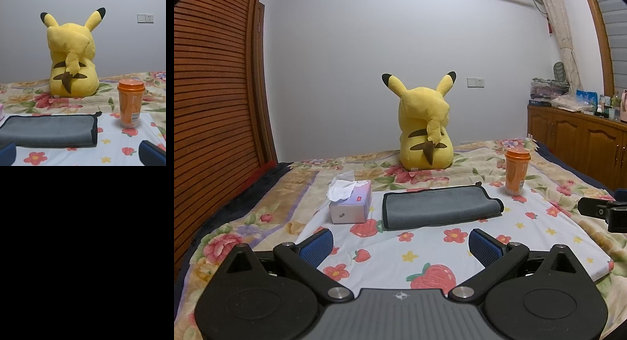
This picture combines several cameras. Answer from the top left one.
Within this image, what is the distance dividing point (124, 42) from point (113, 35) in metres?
0.139

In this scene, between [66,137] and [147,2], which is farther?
[147,2]

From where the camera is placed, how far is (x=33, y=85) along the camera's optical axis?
3.768 ft

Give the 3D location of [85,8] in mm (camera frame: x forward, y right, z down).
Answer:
(1768, 26, -748)

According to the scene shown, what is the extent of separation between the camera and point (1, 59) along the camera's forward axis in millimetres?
1933

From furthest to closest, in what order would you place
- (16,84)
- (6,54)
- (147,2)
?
1. (6,54)
2. (147,2)
3. (16,84)

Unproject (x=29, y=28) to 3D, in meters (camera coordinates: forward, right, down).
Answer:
(1.835, -0.557, -0.579)

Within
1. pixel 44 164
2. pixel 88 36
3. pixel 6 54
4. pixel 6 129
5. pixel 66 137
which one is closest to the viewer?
pixel 44 164

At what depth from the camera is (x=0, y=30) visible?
185.0cm

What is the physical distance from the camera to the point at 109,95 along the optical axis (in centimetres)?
86.6

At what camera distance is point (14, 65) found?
1947 mm

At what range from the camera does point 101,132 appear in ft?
1.726

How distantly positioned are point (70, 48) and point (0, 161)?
748mm

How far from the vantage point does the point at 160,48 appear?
1.820 m

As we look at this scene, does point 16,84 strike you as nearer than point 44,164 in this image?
No

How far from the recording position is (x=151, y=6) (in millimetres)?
1713

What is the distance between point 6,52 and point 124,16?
129.9cm

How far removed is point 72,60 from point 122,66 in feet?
3.822

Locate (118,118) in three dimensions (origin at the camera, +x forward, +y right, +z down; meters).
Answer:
(0.616, 0.120, 0.118)

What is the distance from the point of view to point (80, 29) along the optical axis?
2.911 feet

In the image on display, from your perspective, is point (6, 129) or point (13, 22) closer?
point (6, 129)

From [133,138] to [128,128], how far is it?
5.7 cm

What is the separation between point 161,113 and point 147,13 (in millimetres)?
1423
